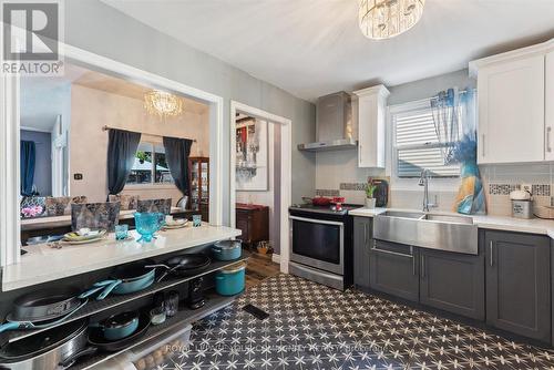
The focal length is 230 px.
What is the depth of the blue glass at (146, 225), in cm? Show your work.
Edge pixels: (146, 212), (146, 242)
True size ≈ 22.4 cm
Size in pixels = 242 - 212 = 30 px
Depth = focal length · true size / size in pixels = 230 · 22.4 / 30 = 171.7 cm
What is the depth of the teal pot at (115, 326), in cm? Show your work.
Edge pixels: (98, 330), (139, 317)
True size ≈ 26.0 cm
Size in pixels = √((139 - 98)² + (330 - 317)²) = 43 px
Depth = focal length · true size / size in pixels = 230 · 26.0 / 43 = 139.1 cm
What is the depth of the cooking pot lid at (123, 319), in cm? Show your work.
Edge pixels: (103, 324), (138, 319)
True size ≈ 22.8 cm
Size in pixels = √((138 - 103)² + (324 - 319)²) = 35 px
Depth = focal length · true size / size in pixels = 230 · 22.8 / 35 = 149.8 cm
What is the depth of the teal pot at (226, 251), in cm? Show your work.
Edge pixels: (211, 249), (242, 249)
True size ≈ 26.9 cm
Size in pixels = 242 - 211 = 31 px
Depth = focal length · true size / size in pixels = 230 · 26.9 / 31 = 199.6 cm
